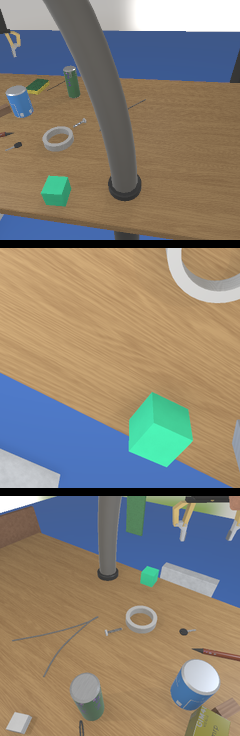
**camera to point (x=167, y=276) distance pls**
0.403 m.

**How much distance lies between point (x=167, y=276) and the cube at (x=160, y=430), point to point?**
0.165 m.

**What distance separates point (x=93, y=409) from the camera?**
0.508 m.

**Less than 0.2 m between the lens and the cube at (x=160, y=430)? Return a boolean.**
False

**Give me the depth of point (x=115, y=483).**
2.053 m.

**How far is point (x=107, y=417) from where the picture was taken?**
0.515 m.

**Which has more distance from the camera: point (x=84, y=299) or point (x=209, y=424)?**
Point (x=209, y=424).

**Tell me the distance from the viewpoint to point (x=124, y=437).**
1.865 m.

